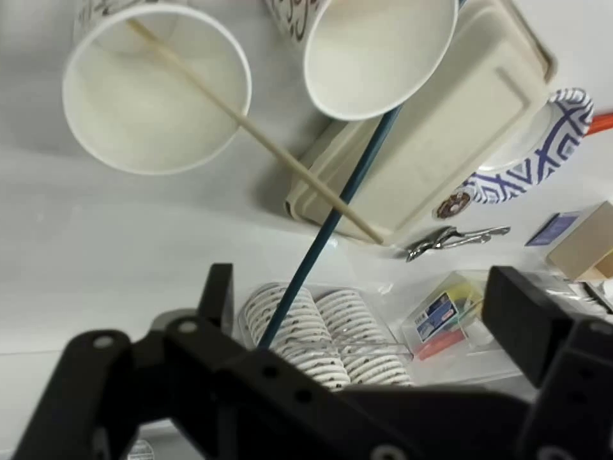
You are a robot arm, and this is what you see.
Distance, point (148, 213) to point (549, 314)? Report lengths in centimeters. approx. 34.4 cm
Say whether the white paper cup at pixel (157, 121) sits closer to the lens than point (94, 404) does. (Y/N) N
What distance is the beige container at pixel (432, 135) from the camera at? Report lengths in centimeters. approx. 37.2 cm
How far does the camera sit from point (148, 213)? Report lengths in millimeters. approx. 404 mm
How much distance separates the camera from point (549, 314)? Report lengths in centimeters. approx. 13.1 cm
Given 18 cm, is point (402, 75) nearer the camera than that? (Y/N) N
